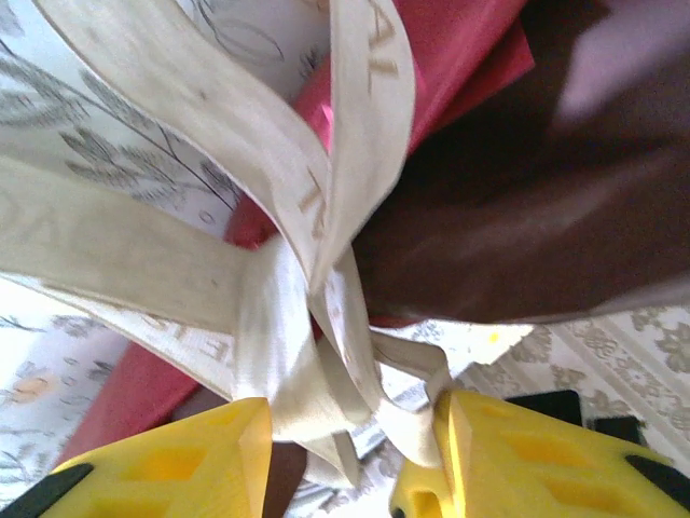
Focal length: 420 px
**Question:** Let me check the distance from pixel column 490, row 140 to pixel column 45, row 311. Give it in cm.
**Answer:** The estimated distance from pixel column 45, row 311 to pixel column 490, row 140 is 14.1 cm.

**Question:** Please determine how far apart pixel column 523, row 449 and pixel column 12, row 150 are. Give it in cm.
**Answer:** The distance of pixel column 523, row 449 from pixel column 12, row 150 is about 12.4 cm.

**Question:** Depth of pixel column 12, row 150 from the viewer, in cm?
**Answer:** Pixel column 12, row 150 lies at roughly 9.5 cm from the camera.

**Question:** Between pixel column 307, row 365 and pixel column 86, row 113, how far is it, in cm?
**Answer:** Straight-line distance, pixel column 86, row 113 to pixel column 307, row 365: 7.9 cm.

